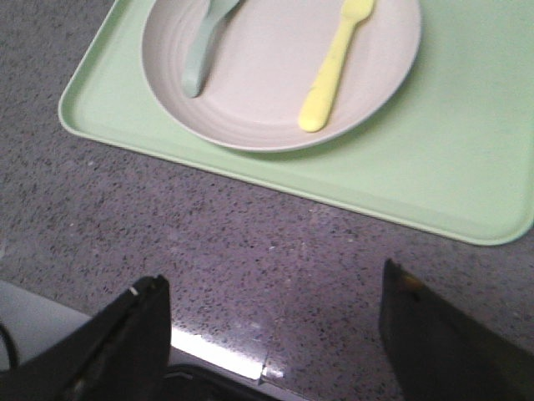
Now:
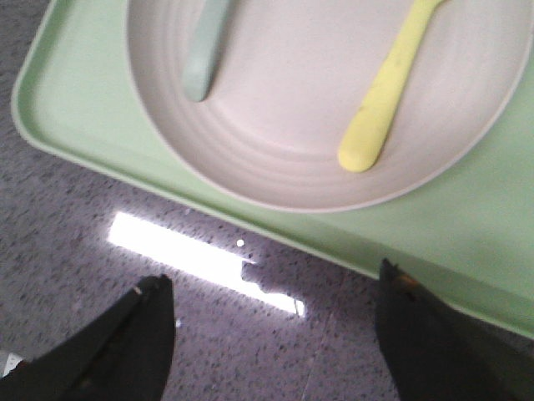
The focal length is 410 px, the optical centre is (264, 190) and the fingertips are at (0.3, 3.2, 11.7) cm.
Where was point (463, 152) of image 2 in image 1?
[381, 102]
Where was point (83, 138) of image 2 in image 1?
[109, 129]
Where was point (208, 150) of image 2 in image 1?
[202, 124]
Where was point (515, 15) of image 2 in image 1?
[408, 20]
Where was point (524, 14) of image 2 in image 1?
[413, 17]
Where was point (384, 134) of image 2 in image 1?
[329, 104]
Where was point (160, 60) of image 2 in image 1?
[166, 71]
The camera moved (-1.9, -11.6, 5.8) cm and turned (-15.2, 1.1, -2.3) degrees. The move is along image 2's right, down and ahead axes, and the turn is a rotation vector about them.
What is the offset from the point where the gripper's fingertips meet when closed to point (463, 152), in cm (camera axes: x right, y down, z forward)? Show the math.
Match in image 1: (381, 102)
Lens distortion: small
Without the rotation = (381, 102) rotated by (15.2, -1.1, 2.3) degrees = (390, -15)
Parallax in y = -15 - 152 = -167 px
Pixels from centre = -15 - 190 = -205 px
Depth = (focal length * move down - pixels from centre * move ahead) / parallax = (410 * (-11.6) - (-205) * 5.8) / (-167) = (-4756 - (-1189)) / (-167) = -3567 / (-167) = 21.4 cm
Right of the camera = (x - centre x) * depth / focal length = (463 - 264) * 21.4 / 410 = 10.4 cm
Down from the camera = (y - centre y) * depth / focal length = (152 - 190) * 21.4 / 410 = -2.0 cm
Offset = (right, down, depth) - fingertips = (10.4, -2.0, 21.4) - (0.3, 3.2, 11.7) = (10.1, -5.2, 9.7) cm
Between the fingers? no
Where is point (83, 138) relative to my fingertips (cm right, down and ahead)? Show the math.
Match in image 1: (109, 129)
Lens distortion: small
Without the rotation = (109, 129) rotated by (15.2, -1.1, 2.3) degrees = (92, 2)
Parallax in y = 2 - 138 = -136 px
Pixels from centre = 2 - 190 = -188 px
Depth = (focal length * move down - pixels from centre * move ahead) / parallax = (410 * (-11.6) - (-188) * 5.8) / (-136) = (-4756 - (-1090.4)) / (-136) = -3665.6 / (-136) = 27.0 cm
Right of the camera = (x - centre x) * depth / focal length = (83 - 264) * 27.0 / 410 = -11.9 cm
Down from the camera = (y - centre y) * depth / focal length = (138 - 190) * 27.0 / 410 = -3.4 cm
Offset = (right, down, depth) - fingertips = (-11.9, -3.4, 27.0) - (0.3, 3.2, 11.7) = (-12.2, -6.6, 15.3) cm
Between the fingers? no
